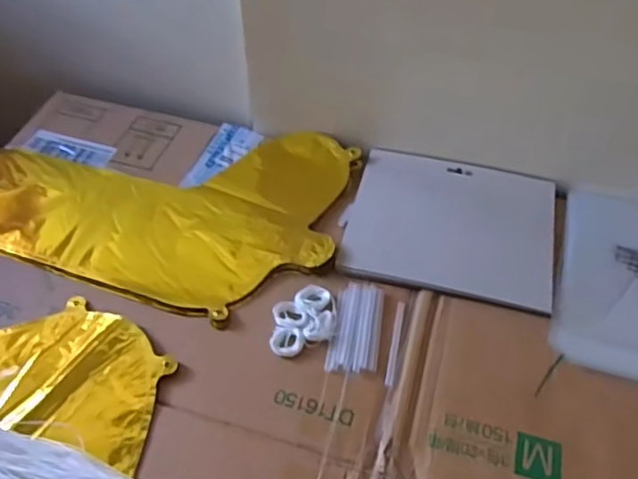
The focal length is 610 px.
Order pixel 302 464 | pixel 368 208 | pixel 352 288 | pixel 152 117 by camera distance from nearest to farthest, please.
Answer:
pixel 302 464
pixel 352 288
pixel 368 208
pixel 152 117

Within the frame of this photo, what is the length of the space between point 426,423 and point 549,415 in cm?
9.7

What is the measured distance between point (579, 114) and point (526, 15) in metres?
0.12

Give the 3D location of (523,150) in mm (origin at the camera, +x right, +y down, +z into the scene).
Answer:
(232, -101, 693)

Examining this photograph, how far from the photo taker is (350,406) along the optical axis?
0.48 metres

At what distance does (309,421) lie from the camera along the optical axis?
47.4 centimetres

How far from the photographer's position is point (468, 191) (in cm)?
62.2

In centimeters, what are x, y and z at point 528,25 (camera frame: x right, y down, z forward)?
(22.4, -22.9, 65.2)

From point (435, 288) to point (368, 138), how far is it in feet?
0.82

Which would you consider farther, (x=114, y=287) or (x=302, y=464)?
(x=114, y=287)

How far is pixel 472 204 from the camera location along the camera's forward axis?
2.006 feet

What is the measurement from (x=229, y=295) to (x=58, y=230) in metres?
0.19

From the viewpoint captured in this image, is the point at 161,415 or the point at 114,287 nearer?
the point at 161,415

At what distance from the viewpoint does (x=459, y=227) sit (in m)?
0.59

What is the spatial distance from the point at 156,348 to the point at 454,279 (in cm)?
26.8

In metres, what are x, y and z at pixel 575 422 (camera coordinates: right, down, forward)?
(0.200, 0.142, 0.474)

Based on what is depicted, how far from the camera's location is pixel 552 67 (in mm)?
656

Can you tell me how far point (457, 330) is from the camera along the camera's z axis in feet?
1.73

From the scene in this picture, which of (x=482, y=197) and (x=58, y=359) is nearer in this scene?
(x=58, y=359)

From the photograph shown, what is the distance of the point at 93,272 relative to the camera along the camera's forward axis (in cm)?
55.8

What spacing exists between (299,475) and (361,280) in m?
0.18

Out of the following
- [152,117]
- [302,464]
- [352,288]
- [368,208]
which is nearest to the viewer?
[302,464]

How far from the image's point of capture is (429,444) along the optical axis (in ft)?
1.52
